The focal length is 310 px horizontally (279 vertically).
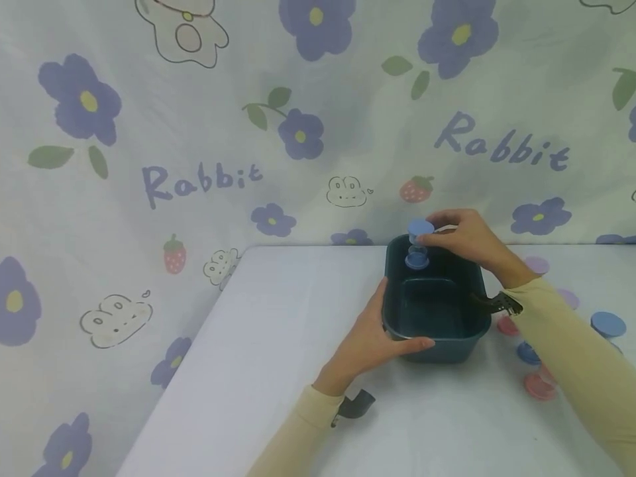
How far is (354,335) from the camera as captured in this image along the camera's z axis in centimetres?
46.3

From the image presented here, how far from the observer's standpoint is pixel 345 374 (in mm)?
428

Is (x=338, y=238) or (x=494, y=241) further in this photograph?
(x=338, y=238)

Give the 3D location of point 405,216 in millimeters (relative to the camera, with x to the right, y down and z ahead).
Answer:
(206, -58, 711)

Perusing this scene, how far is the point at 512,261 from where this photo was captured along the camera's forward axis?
0.372 meters

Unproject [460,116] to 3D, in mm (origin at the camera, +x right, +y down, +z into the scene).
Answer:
(247, -237, 509)

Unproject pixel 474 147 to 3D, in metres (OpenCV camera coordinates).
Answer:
(0.287, -0.187, 0.534)

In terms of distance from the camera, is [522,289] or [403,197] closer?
[522,289]

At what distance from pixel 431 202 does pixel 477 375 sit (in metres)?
0.388

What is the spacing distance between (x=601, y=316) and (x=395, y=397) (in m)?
0.349

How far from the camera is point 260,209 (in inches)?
31.48

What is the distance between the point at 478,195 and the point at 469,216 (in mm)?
224

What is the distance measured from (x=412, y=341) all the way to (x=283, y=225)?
49.5cm

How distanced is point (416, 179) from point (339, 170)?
0.164 metres

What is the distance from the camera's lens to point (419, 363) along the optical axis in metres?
0.523

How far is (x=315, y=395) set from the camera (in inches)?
16.82

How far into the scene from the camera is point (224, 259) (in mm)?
791

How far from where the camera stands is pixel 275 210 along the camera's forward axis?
791 millimetres

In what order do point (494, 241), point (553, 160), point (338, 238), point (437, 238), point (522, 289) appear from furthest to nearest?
point (338, 238)
point (553, 160)
point (437, 238)
point (494, 241)
point (522, 289)

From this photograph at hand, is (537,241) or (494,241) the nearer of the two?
(494,241)

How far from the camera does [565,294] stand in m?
0.454

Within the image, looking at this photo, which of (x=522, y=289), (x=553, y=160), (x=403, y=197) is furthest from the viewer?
(x=403, y=197)

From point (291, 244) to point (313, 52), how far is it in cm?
51.9
